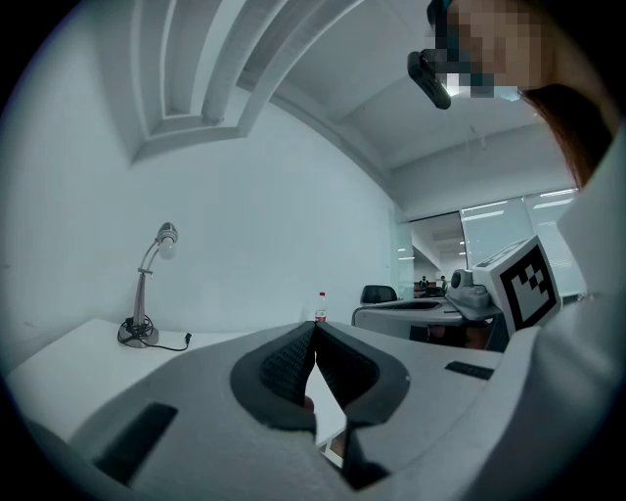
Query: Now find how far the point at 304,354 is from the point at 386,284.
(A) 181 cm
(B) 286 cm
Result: A
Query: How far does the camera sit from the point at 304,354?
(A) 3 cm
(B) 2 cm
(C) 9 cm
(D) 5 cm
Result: C
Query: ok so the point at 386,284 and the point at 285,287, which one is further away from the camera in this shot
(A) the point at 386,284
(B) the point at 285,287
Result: A
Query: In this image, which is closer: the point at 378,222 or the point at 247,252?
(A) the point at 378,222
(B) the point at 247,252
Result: B
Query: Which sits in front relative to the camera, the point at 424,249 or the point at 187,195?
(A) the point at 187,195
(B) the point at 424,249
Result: A
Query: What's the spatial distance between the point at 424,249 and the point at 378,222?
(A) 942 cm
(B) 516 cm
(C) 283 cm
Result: C
